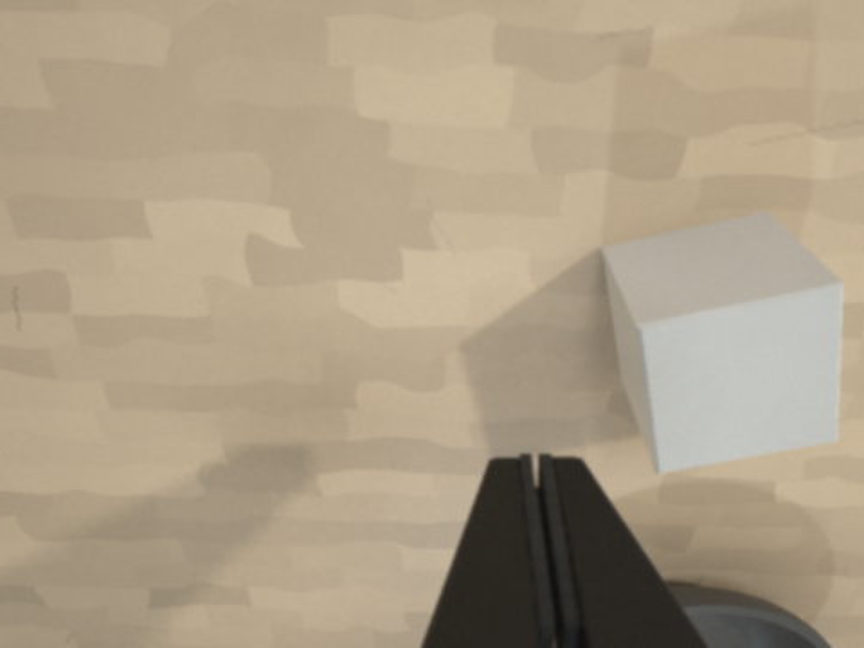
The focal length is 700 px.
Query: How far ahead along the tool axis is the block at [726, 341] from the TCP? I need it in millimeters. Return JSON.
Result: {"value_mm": 20}
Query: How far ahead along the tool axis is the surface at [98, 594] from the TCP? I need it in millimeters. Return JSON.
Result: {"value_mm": 55}
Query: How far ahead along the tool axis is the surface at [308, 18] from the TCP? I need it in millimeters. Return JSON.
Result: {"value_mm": 53}
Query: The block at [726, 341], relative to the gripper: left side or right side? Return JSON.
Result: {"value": "right"}
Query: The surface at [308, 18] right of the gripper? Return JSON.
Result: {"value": false}
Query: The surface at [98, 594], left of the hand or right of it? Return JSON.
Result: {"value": "left"}
